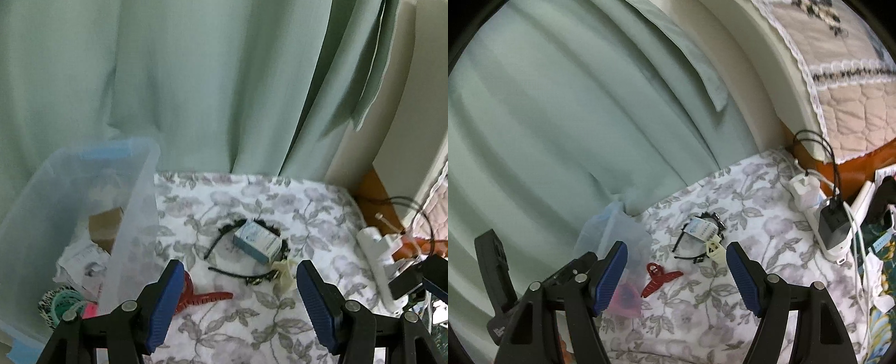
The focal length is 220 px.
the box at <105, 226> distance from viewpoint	27.9 cm
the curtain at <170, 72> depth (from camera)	31.6 cm
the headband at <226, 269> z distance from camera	32.2 cm
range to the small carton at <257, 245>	33.1 cm
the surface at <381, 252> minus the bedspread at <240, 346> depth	6.2 cm
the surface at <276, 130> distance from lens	39.4 cm
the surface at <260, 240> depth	33.7 cm
